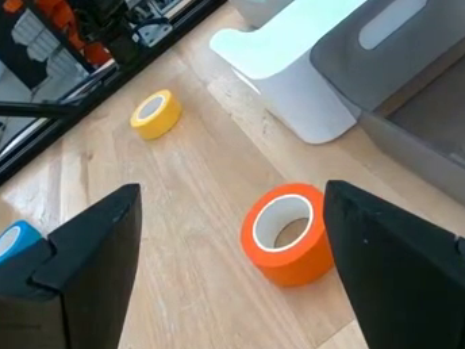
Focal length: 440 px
### In a mirror-image copy of this photo, is the yellow tape at [156, 114] to the left or right of the orange tape at [291, 264]?
Right

### In a depth visualization where nearer surfaces are drawn brighter, which would appear darker, the yellow tape at [156, 114] or the orange tape at [291, 264]?
The yellow tape

### Which of the orange tape at [291, 264] or the yellow tape at [156, 114] has the larger y coordinate if y increases downward in the image?
The orange tape

### Moving the yellow tape at [156, 114] away from the photo's centre by pushing: which side is the pusher on, left or right?
Right

